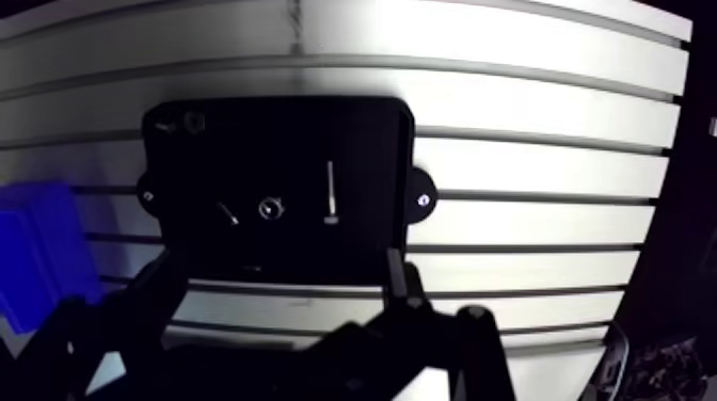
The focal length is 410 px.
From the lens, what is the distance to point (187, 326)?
0.39 metres

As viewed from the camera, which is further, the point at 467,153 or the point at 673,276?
the point at 673,276

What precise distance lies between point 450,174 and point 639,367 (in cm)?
211.8

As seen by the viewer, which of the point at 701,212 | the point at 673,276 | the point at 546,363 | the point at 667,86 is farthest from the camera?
the point at 673,276

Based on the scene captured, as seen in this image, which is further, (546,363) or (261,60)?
(546,363)

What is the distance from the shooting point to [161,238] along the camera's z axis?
13.44 inches

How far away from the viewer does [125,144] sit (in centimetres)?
29.7

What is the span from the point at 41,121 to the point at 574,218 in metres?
0.49

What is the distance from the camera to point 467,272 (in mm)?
347

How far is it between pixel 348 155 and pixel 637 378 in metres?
2.19

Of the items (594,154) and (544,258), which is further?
(544,258)

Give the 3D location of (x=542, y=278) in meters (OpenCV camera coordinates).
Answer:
(0.176, 0.063, 0.350)

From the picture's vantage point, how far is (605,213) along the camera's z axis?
1.045ft

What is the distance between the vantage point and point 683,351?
61.98 inches

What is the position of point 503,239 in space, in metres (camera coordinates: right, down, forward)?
(0.126, 0.024, 0.331)

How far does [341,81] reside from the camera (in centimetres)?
27.5

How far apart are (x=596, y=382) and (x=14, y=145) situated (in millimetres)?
703

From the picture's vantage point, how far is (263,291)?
0.36 meters

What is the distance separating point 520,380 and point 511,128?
0.930 ft

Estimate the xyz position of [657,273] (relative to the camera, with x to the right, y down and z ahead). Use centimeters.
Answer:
(138.8, 28.3, 147.6)

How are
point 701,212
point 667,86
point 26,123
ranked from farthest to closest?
point 701,212, point 26,123, point 667,86

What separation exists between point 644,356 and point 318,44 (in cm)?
224.8

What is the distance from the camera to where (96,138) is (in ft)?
0.98
